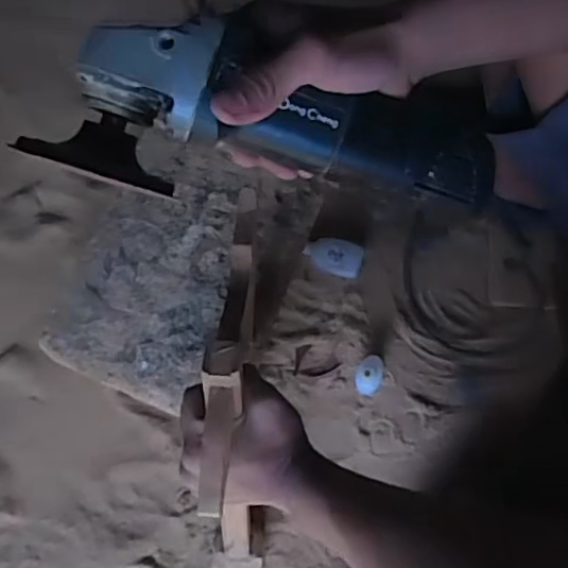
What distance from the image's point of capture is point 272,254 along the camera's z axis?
2.091ft

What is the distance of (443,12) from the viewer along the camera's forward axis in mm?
343

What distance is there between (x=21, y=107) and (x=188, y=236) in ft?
1.34

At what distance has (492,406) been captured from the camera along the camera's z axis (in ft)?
2.40

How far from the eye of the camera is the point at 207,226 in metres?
0.66

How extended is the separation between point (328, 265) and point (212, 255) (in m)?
0.18

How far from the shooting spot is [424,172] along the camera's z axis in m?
0.38

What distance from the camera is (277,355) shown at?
2.548 ft

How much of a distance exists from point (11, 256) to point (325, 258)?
1.316ft

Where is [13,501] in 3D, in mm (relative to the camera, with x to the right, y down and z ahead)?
(-302, 240, 778)

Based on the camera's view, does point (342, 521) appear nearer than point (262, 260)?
Yes

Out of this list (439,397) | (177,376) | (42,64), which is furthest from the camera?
(42,64)

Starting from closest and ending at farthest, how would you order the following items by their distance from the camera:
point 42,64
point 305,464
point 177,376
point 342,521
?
point 342,521 < point 305,464 < point 177,376 < point 42,64

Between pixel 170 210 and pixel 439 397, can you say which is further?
pixel 439 397

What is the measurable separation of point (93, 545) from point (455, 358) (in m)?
0.46

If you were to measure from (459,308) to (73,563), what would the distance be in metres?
0.52

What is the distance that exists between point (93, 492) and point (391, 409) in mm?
352

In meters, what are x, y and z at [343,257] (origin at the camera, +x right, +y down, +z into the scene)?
(0.076, -0.036, 0.782)

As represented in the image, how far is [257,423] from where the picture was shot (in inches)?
18.98

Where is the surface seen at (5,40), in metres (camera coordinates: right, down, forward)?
(-0.396, -0.352, 0.902)

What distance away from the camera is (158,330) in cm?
64.3

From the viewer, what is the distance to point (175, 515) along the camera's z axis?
0.76m

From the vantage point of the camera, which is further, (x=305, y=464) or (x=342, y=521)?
(x=305, y=464)
